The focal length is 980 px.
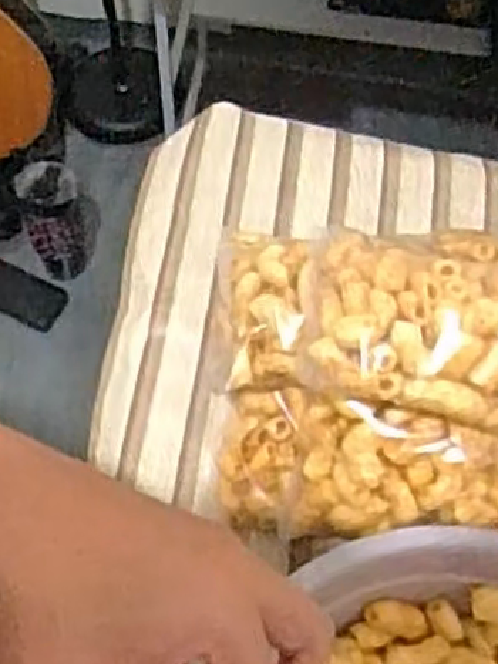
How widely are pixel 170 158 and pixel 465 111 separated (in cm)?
107.2

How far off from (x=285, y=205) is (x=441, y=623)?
0.350 meters

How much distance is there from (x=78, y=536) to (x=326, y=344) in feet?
0.768

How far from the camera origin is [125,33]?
1803mm

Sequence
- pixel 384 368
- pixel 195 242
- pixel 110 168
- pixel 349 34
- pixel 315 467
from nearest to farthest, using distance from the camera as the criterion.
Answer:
pixel 384 368 < pixel 315 467 < pixel 195 242 < pixel 349 34 < pixel 110 168

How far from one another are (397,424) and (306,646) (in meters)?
0.224

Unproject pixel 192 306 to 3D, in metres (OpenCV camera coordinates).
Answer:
(-0.044, -0.021, 0.767)

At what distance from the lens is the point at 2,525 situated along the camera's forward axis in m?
0.322

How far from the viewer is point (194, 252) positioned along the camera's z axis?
77.9cm

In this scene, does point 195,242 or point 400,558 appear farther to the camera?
point 195,242

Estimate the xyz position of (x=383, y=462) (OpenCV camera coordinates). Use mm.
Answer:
(77, 74, 597)

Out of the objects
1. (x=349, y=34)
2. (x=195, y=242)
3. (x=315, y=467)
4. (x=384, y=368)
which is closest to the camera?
(x=384, y=368)

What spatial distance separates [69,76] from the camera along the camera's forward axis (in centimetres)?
183.2

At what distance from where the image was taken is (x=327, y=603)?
1.978 ft

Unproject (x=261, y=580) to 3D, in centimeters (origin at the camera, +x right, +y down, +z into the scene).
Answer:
(0.4, 9.0, 38.4)

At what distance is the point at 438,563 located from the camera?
0.597 meters

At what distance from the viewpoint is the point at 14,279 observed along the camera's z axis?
163.2 cm

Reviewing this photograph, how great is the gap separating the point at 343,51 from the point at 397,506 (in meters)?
1.172

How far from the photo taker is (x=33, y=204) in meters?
1.398

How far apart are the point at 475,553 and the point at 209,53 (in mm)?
1269

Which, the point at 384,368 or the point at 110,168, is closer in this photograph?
the point at 384,368

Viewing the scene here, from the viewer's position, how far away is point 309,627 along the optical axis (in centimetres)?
38.9

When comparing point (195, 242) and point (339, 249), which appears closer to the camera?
point (339, 249)
